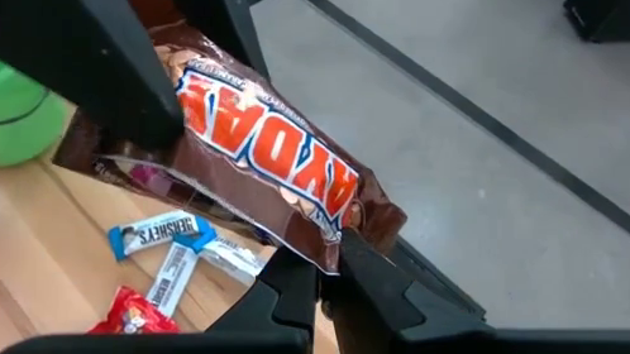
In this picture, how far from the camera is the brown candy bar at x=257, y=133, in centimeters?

8.3

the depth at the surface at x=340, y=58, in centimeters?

170.7

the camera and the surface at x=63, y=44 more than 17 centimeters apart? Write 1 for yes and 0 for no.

0

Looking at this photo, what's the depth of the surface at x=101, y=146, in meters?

0.082

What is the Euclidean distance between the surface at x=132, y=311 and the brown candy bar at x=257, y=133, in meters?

0.325

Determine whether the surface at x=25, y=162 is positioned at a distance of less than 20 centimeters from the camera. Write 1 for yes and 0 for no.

0

